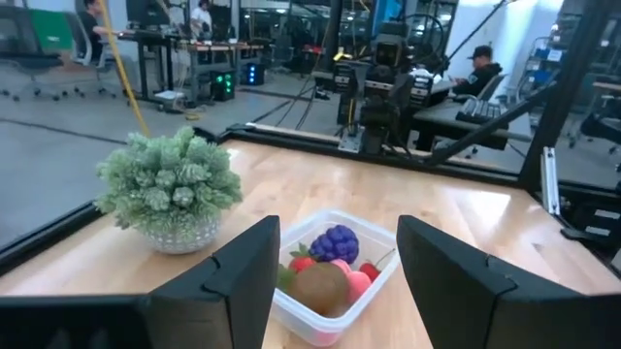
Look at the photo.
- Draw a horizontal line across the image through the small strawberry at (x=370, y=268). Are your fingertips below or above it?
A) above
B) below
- A
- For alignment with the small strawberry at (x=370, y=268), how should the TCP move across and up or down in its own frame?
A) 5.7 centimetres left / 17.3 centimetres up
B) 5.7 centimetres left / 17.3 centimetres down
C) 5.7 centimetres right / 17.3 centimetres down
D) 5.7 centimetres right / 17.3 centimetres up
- C
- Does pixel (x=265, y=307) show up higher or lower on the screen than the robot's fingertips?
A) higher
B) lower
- B
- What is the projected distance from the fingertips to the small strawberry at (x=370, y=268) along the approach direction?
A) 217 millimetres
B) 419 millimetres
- A
